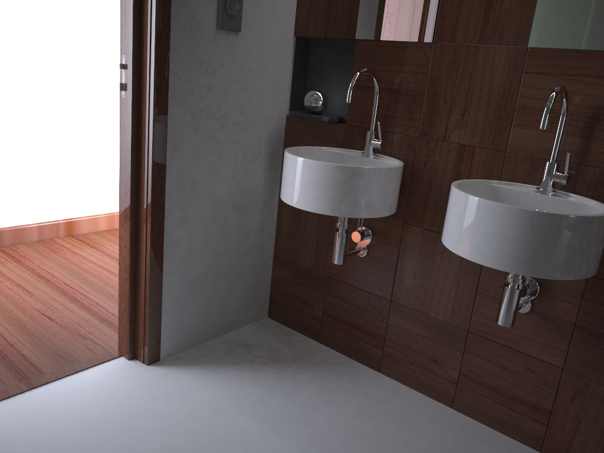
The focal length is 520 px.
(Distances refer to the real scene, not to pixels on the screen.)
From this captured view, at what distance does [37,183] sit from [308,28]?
76.5 inches

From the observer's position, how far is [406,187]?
191 centimetres

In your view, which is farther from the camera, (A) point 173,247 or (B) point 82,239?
(B) point 82,239

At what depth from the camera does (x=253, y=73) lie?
6.66 ft

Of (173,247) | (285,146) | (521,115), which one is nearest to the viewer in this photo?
(521,115)

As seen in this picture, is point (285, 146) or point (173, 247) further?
point (285, 146)

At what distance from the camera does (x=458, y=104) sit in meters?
1.74

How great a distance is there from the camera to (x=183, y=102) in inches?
71.6

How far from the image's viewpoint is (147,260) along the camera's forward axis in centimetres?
189

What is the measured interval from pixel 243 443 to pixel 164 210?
2.74 feet

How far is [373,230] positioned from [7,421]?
1.39 metres

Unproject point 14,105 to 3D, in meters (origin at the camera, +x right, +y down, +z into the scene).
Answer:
(-1.58, -0.67, 2.88)

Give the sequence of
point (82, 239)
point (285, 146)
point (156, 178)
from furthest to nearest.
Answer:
1. point (82, 239)
2. point (285, 146)
3. point (156, 178)

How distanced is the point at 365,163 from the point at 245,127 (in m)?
0.51

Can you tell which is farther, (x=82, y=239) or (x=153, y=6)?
(x=82, y=239)

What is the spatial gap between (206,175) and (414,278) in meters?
0.87

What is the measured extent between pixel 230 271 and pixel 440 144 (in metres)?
1.00

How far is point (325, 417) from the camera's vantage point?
1.81 meters

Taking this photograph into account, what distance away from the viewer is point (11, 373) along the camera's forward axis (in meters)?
1.85

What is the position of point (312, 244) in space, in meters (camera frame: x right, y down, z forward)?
(0.05, 0.08, 2.25)

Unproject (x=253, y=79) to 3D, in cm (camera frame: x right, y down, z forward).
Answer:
(-19, -57, 204)

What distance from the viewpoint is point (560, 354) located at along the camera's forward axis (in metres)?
1.65

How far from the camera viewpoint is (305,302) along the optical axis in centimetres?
232
